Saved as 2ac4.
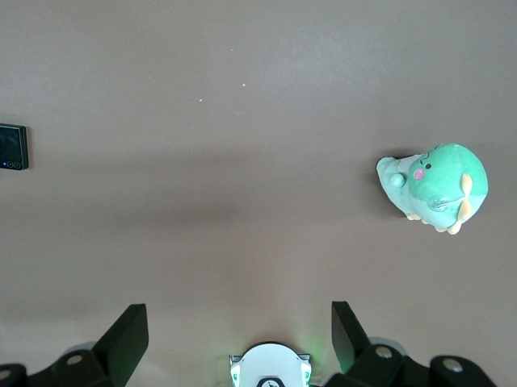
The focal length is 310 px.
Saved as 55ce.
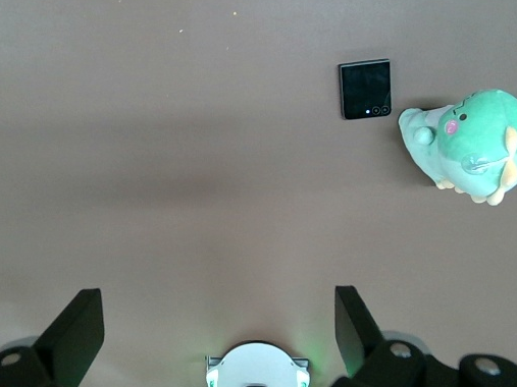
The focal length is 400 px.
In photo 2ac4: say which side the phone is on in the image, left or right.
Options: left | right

left

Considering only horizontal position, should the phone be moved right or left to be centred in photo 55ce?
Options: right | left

left

